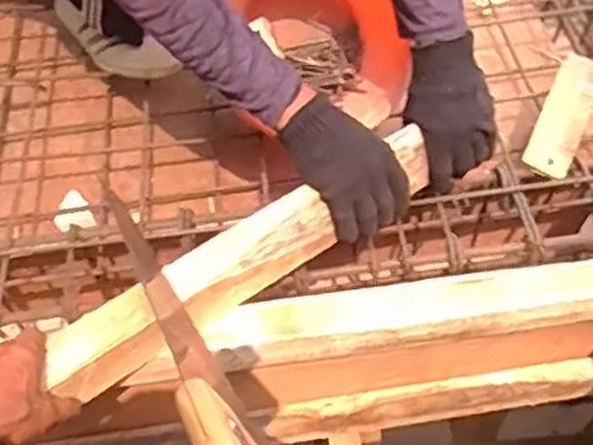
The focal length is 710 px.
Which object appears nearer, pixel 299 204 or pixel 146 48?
pixel 299 204

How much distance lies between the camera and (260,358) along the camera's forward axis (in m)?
0.730

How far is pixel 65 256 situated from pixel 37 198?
0.397ft

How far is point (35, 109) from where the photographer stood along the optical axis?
1.048 m

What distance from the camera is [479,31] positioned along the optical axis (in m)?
1.112

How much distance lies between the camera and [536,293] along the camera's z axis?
72.8 cm

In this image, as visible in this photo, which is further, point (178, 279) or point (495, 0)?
point (495, 0)

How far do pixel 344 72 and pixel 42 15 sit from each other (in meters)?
0.521

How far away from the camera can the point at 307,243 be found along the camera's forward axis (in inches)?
28.92

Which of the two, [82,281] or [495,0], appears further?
[495,0]

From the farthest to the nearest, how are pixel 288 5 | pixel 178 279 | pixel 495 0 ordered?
pixel 495 0 → pixel 288 5 → pixel 178 279

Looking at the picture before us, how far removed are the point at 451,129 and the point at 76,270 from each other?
0.507 metres

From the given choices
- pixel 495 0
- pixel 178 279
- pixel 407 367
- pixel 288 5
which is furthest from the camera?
pixel 495 0

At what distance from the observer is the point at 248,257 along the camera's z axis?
2.274ft

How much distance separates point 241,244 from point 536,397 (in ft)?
1.702

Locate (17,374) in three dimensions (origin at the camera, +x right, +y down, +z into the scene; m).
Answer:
(-0.221, 0.121, 0.577)

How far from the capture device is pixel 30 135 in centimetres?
102.5

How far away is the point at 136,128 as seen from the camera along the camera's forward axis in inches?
41.22

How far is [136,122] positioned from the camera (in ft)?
3.432

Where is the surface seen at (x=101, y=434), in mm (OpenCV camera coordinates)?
(-250, 273, 928)

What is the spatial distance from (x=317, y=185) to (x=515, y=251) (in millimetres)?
272

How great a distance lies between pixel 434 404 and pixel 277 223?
1.303ft

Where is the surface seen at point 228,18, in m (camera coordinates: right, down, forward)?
(-0.066, -0.200, 0.705)
